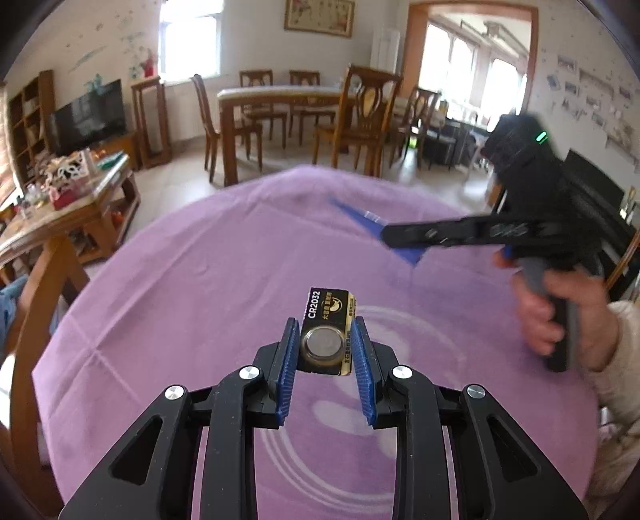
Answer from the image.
Find the real distance, not the image one, between the spot at (145, 151) and the spot at (335, 387). Use meters. Just the number.

3.18

Quick one: depth of the spot at (145, 151)? Use meters. Just the number.

2.10

i need the depth for the spot at (335, 387)
Use meters. Just the number.

0.15

which one closer to camera, the spot at (259, 267) or the spot at (443, 98)?

spot at (259, 267)

